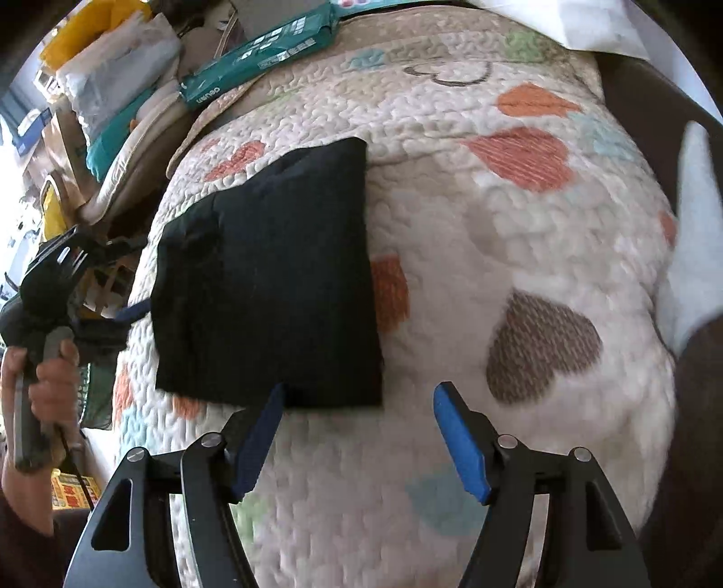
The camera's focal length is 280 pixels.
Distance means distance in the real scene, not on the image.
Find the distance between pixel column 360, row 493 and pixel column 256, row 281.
Roughly 14.7 cm

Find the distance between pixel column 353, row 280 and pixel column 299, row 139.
Roughly 23.2 cm

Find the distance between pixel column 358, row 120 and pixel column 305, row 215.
Roughly 17.5 cm

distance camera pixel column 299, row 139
Roughly 27.3 cm

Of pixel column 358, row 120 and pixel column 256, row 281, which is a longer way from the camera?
Pixel column 358, row 120

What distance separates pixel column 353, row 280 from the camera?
Roughly 14.6 cm

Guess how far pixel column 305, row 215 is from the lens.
Roughly 16.5 cm

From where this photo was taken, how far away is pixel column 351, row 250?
Roughly 15.0 cm

